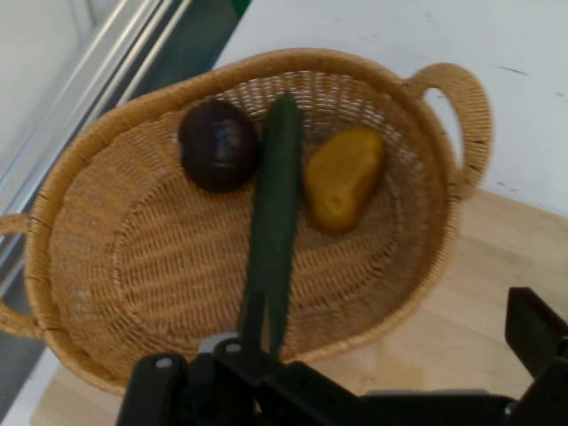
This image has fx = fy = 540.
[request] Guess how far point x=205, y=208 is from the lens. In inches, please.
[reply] 20.1 in
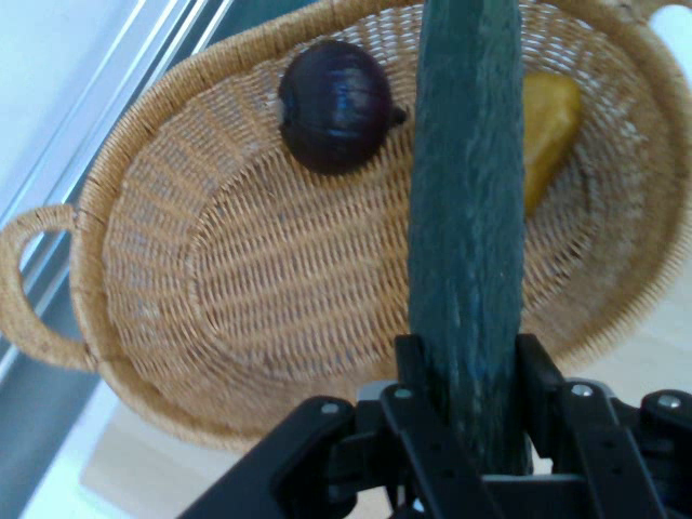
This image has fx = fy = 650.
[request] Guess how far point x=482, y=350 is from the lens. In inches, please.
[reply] 6.4 in
